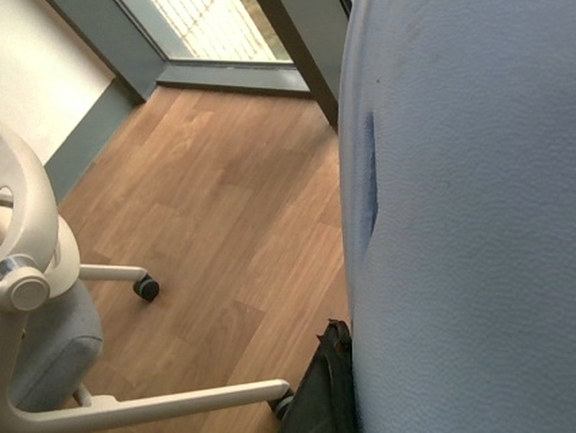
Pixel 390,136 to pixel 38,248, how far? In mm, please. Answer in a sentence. The estimated distance from pixel 38,248 to pixel 390,136 is 525 millimetres.
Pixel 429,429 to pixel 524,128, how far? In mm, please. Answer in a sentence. The estimated distance from pixel 524,128 to pixel 429,429 is 38 millimetres.
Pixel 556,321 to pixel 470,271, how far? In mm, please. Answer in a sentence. The estimated distance from pixel 470,271 to pixel 556,321 is 11 millimetres.
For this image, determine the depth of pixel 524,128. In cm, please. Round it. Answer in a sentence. Looking through the camera, pixel 524,128 is about 6 centimetres away.
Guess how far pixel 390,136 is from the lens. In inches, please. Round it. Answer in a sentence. The camera sees pixel 390,136 at a depth of 3 inches.
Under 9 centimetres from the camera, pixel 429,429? yes
